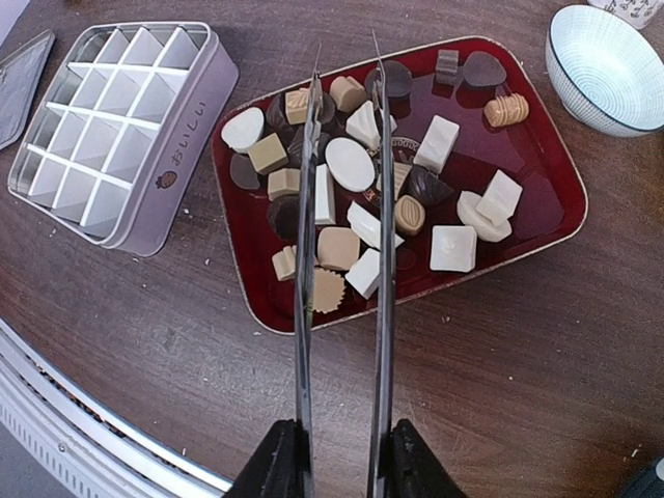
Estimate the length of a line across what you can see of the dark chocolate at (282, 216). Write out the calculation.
True size ≈ 2.8 cm
Endpoints: (282, 196), (282, 240)
Apparent size = 240 - 196 = 44 px
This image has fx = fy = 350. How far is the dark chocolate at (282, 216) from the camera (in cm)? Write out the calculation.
Depth = focal length × true size / apparent size = 350 × 2.8 / 44 = 22.3 cm
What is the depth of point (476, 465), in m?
0.20
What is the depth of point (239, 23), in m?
0.28
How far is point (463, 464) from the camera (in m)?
0.20
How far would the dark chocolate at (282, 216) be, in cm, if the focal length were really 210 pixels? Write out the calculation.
Depth = focal length × true size / apparent size = 210 × 2.8 / 44 = 13.4 cm
